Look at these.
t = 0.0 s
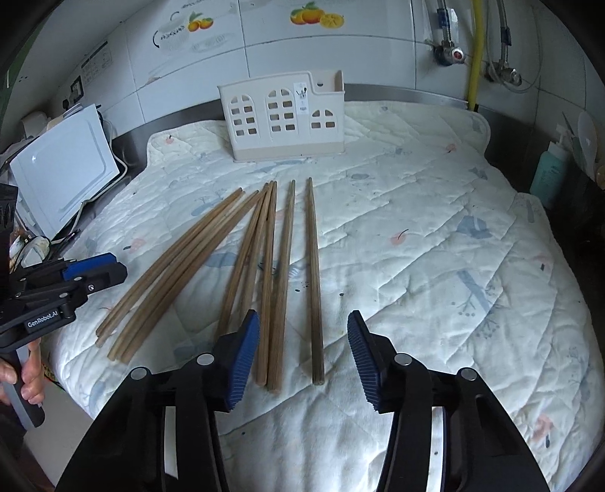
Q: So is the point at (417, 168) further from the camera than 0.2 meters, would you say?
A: yes
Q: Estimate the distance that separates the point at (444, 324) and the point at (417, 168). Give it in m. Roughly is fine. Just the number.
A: 0.26
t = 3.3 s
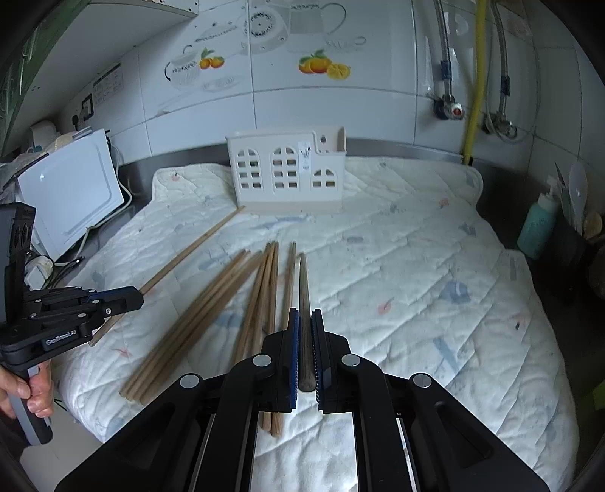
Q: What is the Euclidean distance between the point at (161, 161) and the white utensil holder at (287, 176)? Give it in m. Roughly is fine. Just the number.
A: 0.40
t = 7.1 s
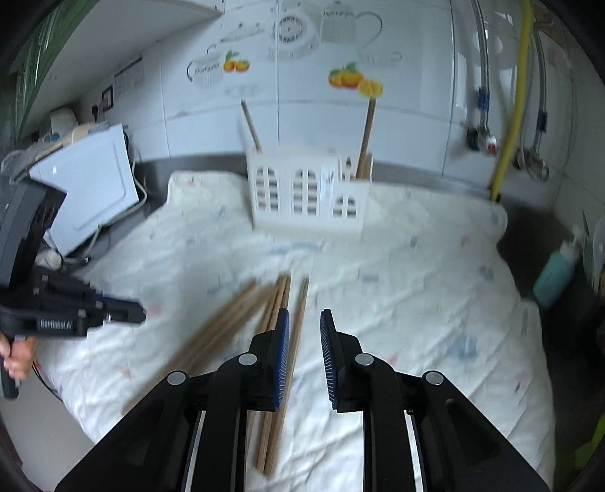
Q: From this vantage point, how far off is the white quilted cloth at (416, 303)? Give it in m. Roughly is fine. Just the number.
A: 0.27
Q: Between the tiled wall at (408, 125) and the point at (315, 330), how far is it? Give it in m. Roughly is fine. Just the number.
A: 0.38
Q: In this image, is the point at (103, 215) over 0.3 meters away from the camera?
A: yes
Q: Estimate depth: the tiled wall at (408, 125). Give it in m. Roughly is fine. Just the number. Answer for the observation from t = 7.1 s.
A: 0.34
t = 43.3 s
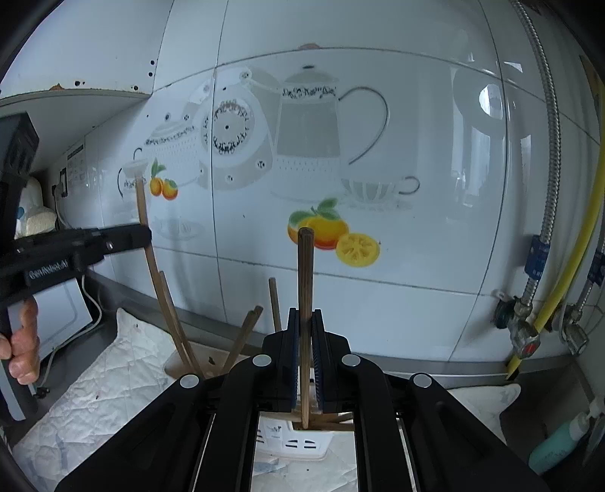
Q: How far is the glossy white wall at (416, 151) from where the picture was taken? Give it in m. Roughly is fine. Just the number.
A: 0.18
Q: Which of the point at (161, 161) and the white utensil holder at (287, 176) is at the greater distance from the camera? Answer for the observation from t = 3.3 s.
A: point at (161, 161)
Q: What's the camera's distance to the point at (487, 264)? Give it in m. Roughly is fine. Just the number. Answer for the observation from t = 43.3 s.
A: 0.20
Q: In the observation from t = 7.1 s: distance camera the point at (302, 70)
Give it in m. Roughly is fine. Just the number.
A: 0.33
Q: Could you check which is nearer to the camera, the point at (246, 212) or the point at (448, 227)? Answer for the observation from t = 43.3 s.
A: point at (448, 227)
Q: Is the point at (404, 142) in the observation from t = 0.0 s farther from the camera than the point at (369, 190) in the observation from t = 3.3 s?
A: no
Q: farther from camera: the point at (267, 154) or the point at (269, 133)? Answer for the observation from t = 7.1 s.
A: point at (269, 133)
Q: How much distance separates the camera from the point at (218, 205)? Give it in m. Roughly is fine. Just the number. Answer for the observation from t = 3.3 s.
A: 0.44
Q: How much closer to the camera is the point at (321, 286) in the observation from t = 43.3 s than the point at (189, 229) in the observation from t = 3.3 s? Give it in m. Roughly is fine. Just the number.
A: 0.11
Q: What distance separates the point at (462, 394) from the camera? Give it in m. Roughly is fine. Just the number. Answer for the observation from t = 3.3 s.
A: 0.14
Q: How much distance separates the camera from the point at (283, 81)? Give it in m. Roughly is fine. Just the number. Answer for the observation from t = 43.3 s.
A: 0.19
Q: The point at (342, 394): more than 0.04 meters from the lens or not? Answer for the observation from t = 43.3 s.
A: yes
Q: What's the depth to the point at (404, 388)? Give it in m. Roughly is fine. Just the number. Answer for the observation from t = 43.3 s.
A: 0.06
